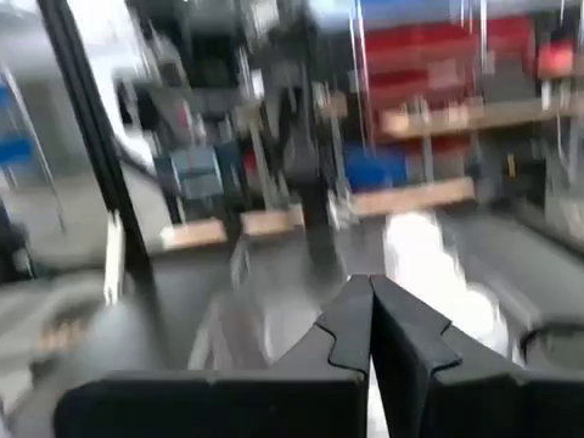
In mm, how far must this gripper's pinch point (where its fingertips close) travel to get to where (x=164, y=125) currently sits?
314

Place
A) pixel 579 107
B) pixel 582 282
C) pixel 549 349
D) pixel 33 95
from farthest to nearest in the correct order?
pixel 33 95 → pixel 579 107 → pixel 582 282 → pixel 549 349

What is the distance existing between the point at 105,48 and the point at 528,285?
354.2 cm

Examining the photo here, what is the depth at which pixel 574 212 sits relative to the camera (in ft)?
8.236

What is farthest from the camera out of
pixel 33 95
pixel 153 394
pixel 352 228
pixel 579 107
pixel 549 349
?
pixel 33 95

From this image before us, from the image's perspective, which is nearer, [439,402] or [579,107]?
[439,402]

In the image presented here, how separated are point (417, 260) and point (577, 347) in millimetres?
166

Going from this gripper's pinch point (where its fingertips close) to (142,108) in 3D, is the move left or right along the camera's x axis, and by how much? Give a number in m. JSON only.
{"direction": "left", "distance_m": 0.158}

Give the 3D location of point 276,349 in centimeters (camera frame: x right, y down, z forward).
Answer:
(-1.7, 15.5, 47.0)

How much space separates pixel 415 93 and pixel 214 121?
3.060 meters

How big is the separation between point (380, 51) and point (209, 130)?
307.0 cm

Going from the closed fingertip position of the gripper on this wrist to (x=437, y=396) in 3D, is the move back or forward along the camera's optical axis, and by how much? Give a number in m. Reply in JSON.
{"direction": "back", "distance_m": 0.053}

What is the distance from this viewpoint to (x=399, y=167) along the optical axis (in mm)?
2836

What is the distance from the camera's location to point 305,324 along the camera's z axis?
51.1 centimetres

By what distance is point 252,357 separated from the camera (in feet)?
1.424

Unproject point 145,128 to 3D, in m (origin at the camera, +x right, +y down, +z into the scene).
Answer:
(-0.139, -0.086, 0.390)

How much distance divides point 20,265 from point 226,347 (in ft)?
2.236

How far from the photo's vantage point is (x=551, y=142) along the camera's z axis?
2798mm

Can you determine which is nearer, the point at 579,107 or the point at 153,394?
the point at 153,394

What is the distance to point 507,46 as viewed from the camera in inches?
115.54

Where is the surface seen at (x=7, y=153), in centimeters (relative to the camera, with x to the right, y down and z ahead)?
(-228.4, -52.6, 339.6)

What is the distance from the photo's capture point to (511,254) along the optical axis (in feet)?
1.906

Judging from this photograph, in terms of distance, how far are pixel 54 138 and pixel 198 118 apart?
12.050 ft

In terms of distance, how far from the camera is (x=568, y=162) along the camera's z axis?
279.7cm

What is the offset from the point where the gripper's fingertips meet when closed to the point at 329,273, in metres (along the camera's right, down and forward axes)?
(0.039, 0.068, 0.524)

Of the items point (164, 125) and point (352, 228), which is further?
point (352, 228)

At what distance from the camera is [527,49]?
291.5cm
